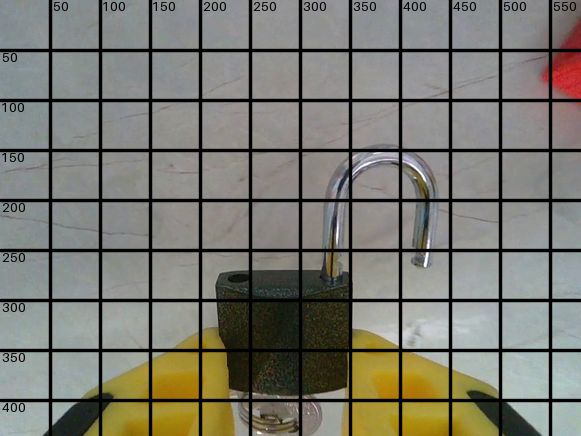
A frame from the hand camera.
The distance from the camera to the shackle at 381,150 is 0.078 m.
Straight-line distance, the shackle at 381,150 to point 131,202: 0.090 m.
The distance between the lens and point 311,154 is 0.125 m.
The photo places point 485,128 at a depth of 0.124 m.
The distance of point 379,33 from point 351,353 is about 0.103 m.
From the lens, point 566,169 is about 0.127 m away.
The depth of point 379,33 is 0.120 m.
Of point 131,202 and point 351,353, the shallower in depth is point 351,353.
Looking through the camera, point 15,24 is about 0.118 m away.
